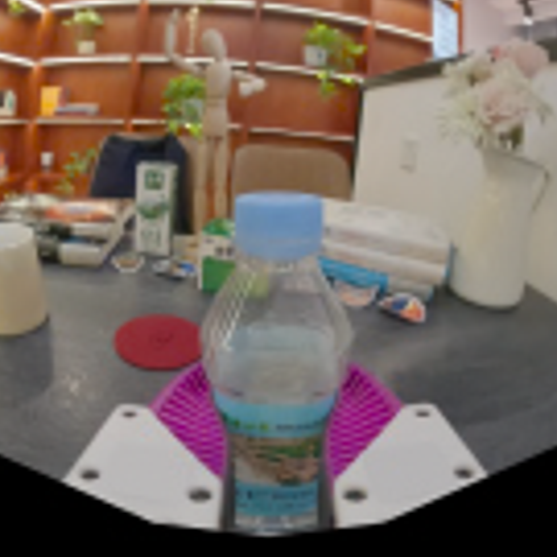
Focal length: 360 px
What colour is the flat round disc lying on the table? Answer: Red
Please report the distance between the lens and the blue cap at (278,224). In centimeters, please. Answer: 9.7 centimeters
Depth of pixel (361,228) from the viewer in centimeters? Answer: 47.5 centimeters
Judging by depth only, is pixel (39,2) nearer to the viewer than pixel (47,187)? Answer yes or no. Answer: yes
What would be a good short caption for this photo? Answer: A gripper reaches around a plastic bottle on a cluttered table.
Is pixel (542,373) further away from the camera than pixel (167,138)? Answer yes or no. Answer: no
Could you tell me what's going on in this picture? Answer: A gripper with white plates and magenta ribbed fingers is around a clear plastic bottle at a dark grey table cluttered with packets, a red disc and a vase of flowers, with wooden shelves behind.
